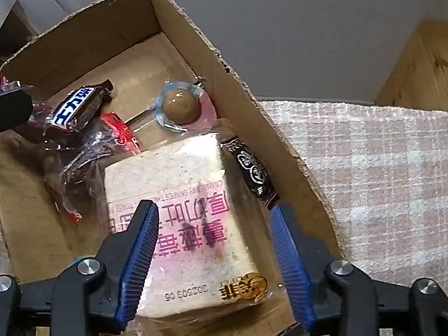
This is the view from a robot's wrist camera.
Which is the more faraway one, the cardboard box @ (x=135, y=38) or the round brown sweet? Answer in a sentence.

The farther one is the cardboard box.

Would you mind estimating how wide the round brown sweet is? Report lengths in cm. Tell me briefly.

Maybe 2.9 centimeters.

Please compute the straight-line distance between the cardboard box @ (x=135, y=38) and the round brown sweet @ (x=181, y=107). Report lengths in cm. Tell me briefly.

Straight line: 9.7 centimeters.

